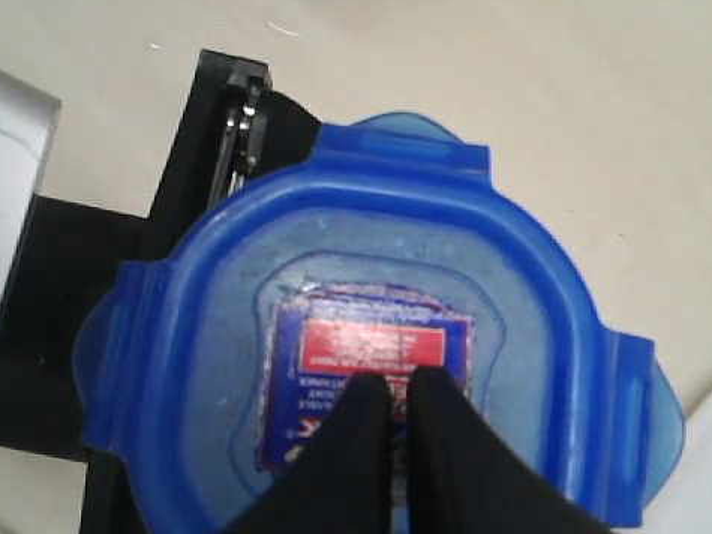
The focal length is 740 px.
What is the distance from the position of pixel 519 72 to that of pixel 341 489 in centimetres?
28.4

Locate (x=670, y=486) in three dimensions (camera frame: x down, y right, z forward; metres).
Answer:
(0.088, 0.127, 0.300)

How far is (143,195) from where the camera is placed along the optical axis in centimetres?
31.9

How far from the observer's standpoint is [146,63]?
12.88 inches

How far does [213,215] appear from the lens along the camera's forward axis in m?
0.136

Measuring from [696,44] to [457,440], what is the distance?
307mm

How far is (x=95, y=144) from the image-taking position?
1.054 feet

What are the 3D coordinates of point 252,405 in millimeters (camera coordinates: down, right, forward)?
(24, -18, 129)

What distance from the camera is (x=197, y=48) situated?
32.9 centimetres

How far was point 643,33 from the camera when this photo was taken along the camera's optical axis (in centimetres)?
33.4

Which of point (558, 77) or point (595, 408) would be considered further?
point (558, 77)

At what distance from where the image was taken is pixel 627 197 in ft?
1.055

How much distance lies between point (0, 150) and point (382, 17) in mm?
230

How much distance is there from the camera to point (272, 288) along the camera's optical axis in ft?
0.437

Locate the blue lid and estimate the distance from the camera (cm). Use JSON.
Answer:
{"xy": [520, 312], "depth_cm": 13.4}

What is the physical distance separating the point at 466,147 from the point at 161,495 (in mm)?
83
